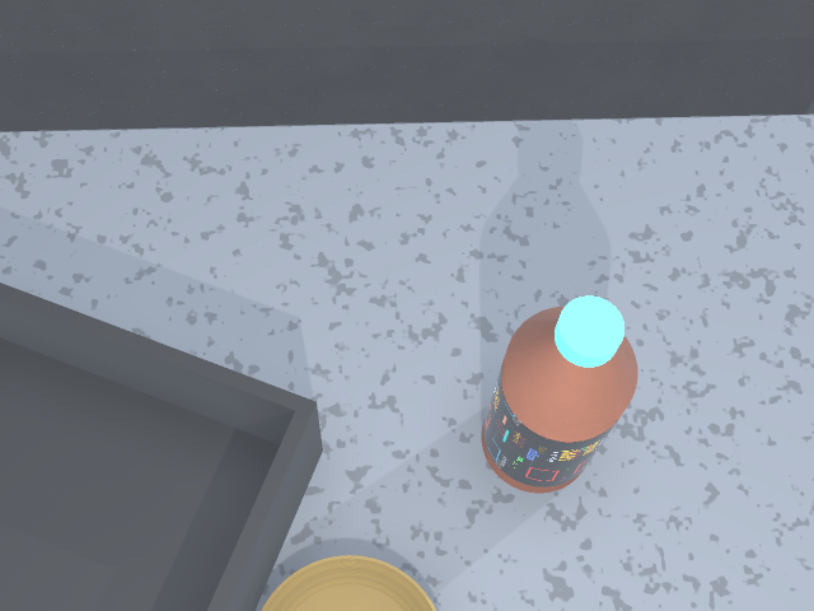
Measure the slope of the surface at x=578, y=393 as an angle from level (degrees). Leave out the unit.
60

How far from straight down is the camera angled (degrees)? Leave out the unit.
23

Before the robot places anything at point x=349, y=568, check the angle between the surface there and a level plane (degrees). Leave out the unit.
54

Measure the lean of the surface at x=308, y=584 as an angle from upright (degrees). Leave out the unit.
38

